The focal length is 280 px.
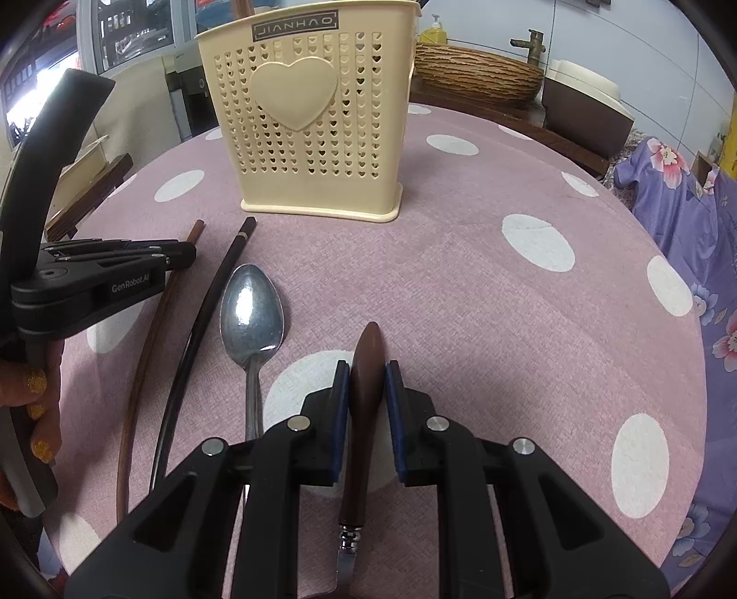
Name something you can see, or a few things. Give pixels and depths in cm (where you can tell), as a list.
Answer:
- purple floral cloth [682, 208]
- utensil [366, 369]: 12.0 cm
- spoon [251, 314]: 13.4 cm
- woven basket [475, 74]: 48.4 cm

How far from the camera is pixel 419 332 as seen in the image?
0.15 meters

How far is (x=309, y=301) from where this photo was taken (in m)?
0.16

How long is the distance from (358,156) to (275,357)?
133 millimetres

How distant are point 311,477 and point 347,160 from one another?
0.18m

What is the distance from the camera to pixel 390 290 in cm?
16.4

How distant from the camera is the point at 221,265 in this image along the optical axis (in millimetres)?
174

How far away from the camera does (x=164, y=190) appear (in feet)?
0.86

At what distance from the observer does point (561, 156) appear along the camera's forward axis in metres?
0.35

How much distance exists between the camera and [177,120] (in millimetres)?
711

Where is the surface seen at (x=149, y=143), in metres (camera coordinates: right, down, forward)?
(-0.768, -0.548, 0.663)

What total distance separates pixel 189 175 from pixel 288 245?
0.22 m

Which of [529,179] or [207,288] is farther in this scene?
[529,179]

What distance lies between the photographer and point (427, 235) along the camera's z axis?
0.643ft

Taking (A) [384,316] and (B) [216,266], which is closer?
(A) [384,316]

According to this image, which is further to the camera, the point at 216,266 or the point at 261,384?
the point at 216,266

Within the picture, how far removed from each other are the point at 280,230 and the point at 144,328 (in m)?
0.12

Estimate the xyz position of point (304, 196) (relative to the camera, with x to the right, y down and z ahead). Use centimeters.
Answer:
(-4.7, -7.7, 20.2)
